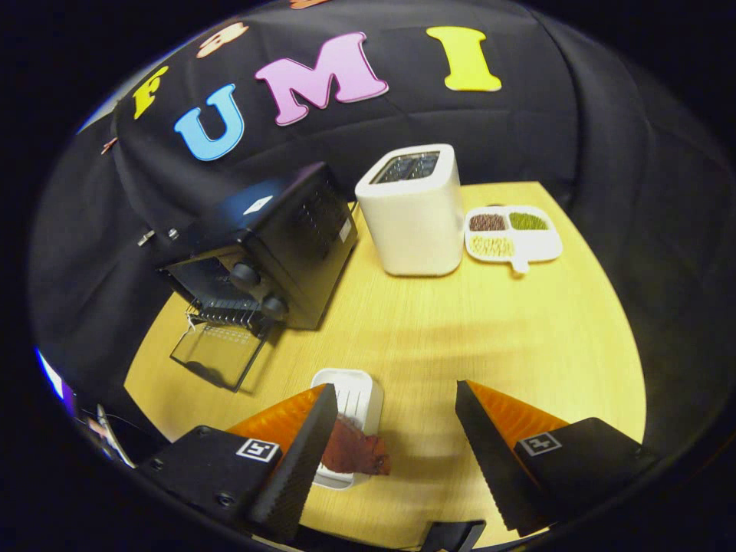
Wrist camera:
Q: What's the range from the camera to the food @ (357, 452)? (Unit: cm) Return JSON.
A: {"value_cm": 14.9}
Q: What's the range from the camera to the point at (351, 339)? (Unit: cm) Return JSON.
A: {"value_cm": 31.9}
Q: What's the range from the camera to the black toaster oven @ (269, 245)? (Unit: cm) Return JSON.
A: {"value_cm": 26.9}
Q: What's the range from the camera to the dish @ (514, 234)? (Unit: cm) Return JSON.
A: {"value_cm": 33.9}
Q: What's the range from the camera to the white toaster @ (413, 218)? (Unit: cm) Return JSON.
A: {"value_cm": 29.4}
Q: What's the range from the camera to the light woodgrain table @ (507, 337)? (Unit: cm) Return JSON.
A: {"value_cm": 24.2}
